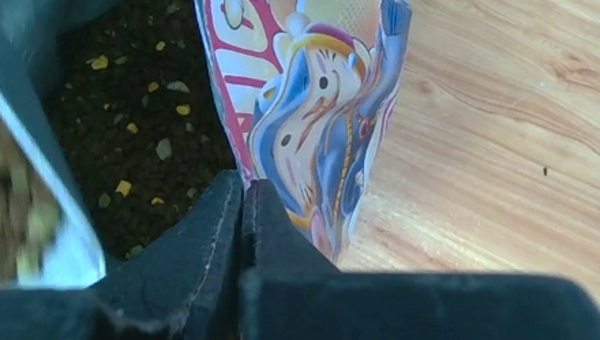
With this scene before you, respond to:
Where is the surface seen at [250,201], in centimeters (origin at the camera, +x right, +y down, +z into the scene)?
(-1.1, 0.6, 12.4)

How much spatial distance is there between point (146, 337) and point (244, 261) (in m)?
0.06

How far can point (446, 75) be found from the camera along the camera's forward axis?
17.03 inches

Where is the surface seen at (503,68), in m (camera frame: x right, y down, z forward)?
(0.148, -0.074, 0.429)

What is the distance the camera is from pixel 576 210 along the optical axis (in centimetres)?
44.0

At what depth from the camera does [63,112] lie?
1.174 feet

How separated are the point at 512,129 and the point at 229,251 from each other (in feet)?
1.23

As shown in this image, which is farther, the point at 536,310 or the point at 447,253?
the point at 447,253

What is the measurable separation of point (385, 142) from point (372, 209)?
0.05 m

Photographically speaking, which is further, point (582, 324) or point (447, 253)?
point (447, 253)

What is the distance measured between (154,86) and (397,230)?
0.692ft

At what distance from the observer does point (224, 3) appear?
0.432 feet

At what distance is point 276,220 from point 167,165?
0.837ft

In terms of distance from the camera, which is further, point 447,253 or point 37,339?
point 447,253

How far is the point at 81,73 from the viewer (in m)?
0.36

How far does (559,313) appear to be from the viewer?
35 millimetres

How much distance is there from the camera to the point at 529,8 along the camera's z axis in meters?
0.42

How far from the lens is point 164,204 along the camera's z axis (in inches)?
13.92

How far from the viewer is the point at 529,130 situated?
1.425ft

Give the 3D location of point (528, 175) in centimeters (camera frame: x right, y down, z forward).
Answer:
(16.6, 0.3, 43.9)
